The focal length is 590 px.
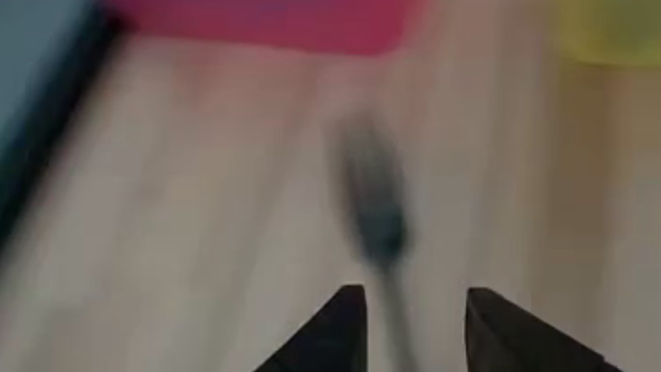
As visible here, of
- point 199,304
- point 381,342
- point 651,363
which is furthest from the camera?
point 199,304

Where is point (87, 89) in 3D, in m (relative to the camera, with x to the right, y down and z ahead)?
(-0.133, -0.053, 0.337)

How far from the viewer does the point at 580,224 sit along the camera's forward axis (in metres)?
0.222

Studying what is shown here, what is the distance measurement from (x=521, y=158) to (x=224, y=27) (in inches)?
6.73

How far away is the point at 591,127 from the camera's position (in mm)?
242

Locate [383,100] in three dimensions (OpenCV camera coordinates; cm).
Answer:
(2.6, -4.1, 28.2)

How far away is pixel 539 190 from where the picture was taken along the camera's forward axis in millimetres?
235

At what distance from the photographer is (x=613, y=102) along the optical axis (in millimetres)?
245

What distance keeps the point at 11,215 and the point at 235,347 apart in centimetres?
14.4

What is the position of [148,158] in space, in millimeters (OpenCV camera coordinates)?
(-91, -14, 306)

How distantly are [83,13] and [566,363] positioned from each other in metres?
0.350

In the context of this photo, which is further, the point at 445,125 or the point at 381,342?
the point at 445,125

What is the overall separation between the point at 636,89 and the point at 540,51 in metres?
0.047

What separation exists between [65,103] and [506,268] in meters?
0.247

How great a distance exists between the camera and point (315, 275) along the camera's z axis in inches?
9.62

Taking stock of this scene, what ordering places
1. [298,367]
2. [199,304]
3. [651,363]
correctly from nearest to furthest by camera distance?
[298,367], [651,363], [199,304]

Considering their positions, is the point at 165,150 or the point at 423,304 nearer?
the point at 423,304

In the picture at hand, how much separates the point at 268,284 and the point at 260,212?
3.6 cm

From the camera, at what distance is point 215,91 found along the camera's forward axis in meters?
0.316

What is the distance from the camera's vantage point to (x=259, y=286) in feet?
0.819

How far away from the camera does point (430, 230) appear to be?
0.240 m

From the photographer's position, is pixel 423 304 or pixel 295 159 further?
pixel 295 159

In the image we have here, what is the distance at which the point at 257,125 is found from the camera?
0.296 metres
